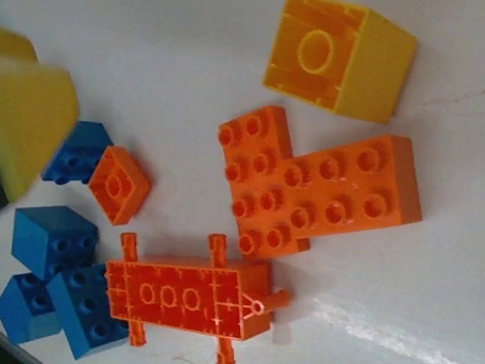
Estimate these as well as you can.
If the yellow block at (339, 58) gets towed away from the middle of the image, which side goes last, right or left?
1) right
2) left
2
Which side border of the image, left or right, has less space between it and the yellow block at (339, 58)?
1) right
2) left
1
